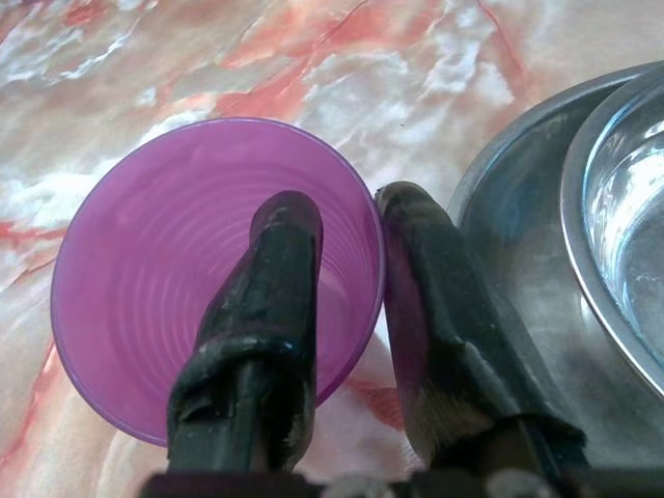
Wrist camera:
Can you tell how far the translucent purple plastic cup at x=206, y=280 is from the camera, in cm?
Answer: 15.0 centimetres from the camera.
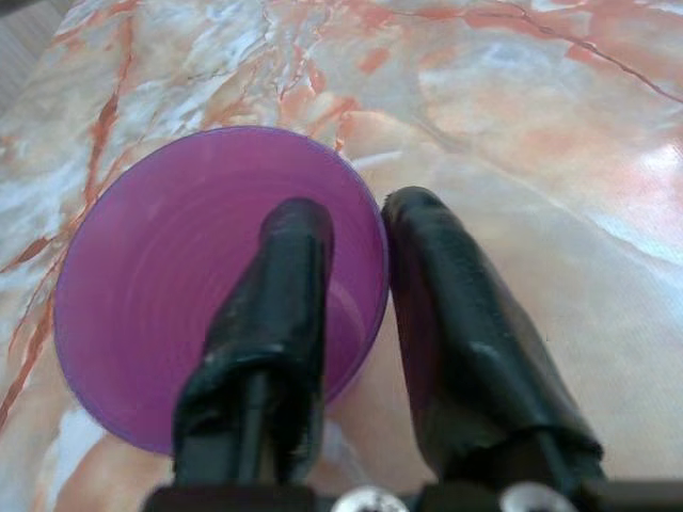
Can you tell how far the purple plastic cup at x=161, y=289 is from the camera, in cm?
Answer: 13.6 centimetres from the camera.
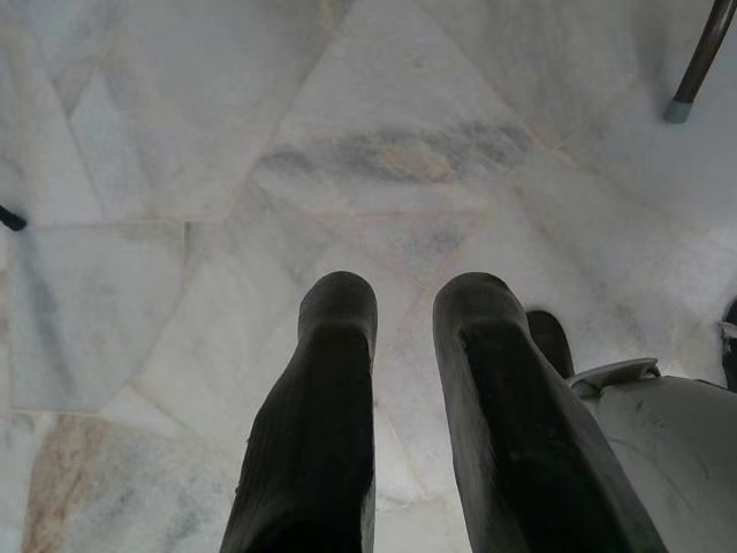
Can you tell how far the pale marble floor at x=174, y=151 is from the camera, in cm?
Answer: 65.6 centimetres from the camera.
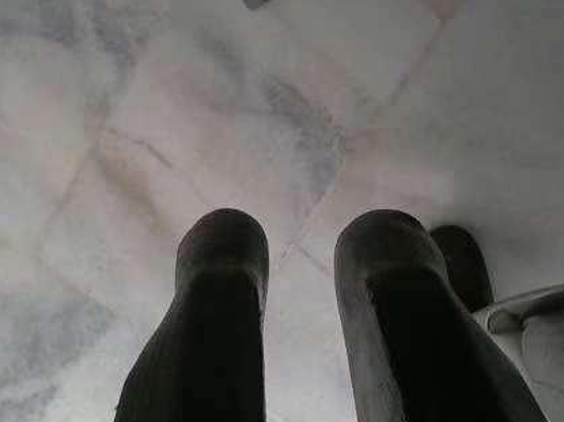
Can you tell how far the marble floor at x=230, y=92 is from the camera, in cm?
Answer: 61.1 centimetres from the camera.
